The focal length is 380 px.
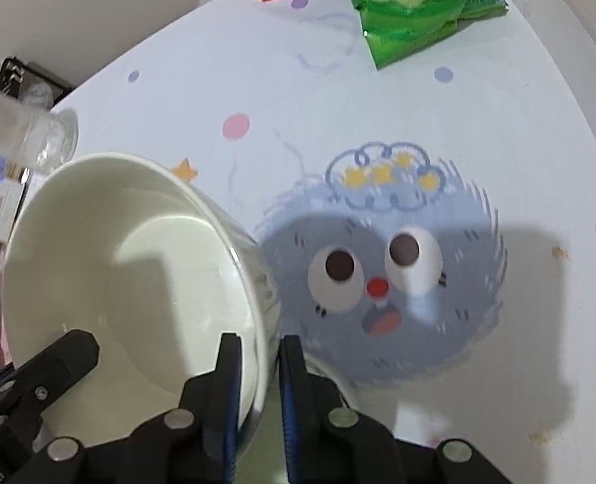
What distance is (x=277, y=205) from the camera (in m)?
0.280

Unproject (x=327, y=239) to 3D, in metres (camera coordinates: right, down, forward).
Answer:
(0.021, -0.002, 0.264)

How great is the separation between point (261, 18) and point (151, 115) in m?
0.144

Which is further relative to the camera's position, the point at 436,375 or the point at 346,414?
the point at 436,375

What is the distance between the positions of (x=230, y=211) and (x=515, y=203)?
0.213 meters

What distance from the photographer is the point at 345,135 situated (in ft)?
0.886

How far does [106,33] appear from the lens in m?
0.870

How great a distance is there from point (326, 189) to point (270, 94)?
98 millimetres

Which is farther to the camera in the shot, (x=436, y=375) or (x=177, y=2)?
(x=177, y=2)

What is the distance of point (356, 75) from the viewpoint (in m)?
0.274

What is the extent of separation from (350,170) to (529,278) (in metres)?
0.148

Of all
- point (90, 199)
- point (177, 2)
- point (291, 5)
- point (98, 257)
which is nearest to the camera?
point (90, 199)

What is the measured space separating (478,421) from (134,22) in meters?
1.164

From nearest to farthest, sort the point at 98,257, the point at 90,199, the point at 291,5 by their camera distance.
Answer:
the point at 90,199, the point at 98,257, the point at 291,5

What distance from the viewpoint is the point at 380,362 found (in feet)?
0.791

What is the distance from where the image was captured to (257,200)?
286 mm

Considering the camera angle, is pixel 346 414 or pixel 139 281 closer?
pixel 346 414

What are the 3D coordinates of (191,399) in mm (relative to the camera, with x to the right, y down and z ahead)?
(-26, 40, 86)

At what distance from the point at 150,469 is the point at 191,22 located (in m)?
0.403

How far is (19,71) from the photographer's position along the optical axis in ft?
2.533

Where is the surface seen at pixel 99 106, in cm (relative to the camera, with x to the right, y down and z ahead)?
(-22.3, -15.9, 36.7)

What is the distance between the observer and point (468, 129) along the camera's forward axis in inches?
9.50

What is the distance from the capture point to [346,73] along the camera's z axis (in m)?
0.276
